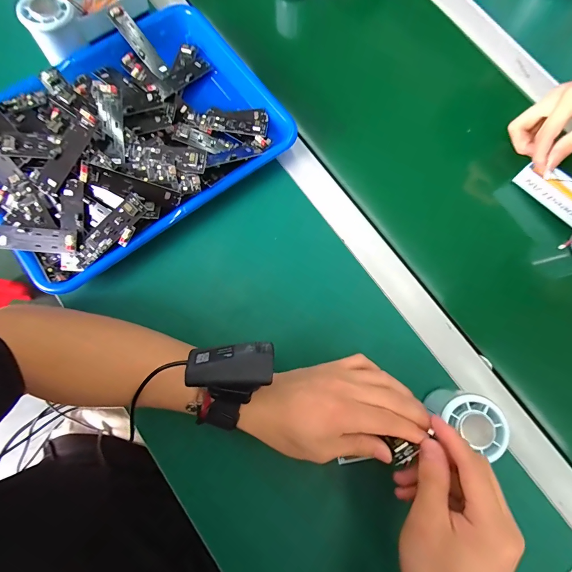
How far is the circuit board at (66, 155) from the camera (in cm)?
31.6
